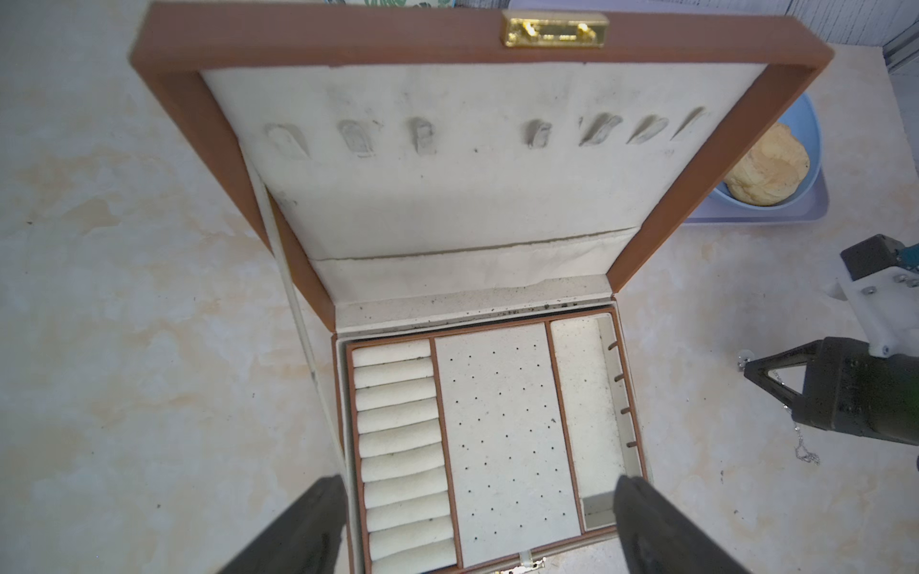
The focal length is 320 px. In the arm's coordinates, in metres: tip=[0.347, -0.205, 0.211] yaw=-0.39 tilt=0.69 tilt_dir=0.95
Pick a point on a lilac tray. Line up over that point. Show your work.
Lilac tray: pixel (716, 212)
Going straight down, the gripper lands at: (435, 421)
Offset right in the picture ≈ 0.312 m
Offset up in the picture ≈ 0.195 m
Picture right, in the arm's axes = (cos(yaw), sin(yaw)) = (cos(-0.39), sin(-0.39)) = (0.925, -0.380)
Picture up, in the arm's axes = (-sin(yaw), cos(yaw)) = (0.380, 0.925)
Move = offset right * picture right + offset up * picture up = 0.312 * (0.925, -0.380) + 0.195 * (0.380, 0.925) = (0.363, 0.062) m
Goal = tip + move = (0.347, -0.205) + (0.363, 0.062) = (0.710, -0.143) m
Distance to move = sqrt(0.363^2 + 0.062^2) = 0.368 m
Lined up before the move (within 0.02 m)? 0.368 >= 0.02, so no
